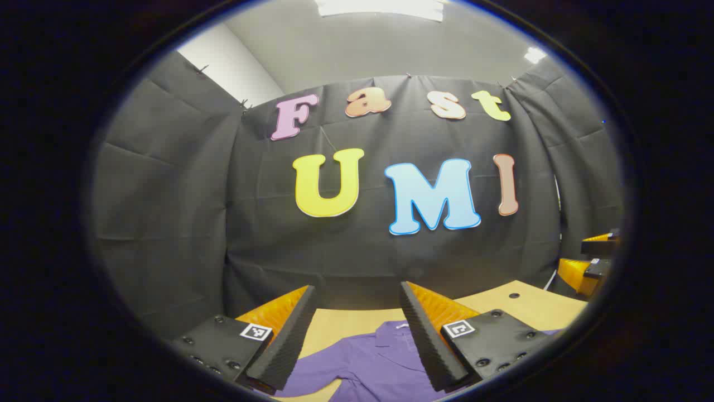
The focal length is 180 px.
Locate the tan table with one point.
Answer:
(519, 304)

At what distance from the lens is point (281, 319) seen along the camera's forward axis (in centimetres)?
8.9

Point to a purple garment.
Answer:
[368, 363]

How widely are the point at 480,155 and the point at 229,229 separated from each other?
1.50m

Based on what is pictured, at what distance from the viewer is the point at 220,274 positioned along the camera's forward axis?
78.2 centimetres

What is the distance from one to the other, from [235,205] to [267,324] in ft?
3.64

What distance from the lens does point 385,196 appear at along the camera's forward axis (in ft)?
2.45

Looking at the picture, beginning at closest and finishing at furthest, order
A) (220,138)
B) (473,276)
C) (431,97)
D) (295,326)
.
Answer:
(295,326) < (473,276) < (431,97) < (220,138)

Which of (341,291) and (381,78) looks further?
(381,78)

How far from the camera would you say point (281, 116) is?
1007mm

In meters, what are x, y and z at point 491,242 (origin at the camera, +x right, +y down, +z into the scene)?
(0.629, 0.199, 0.645)

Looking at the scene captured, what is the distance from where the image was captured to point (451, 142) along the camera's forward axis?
0.72 meters

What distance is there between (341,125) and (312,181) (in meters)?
0.39

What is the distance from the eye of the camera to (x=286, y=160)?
917mm

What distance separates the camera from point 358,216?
29.75 inches

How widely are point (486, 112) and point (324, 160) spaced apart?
1.02 m

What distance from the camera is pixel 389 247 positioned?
0.70m

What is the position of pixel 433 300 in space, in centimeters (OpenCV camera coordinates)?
(5.6, 8.0, 10.5)

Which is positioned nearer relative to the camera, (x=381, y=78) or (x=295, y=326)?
(x=295, y=326)
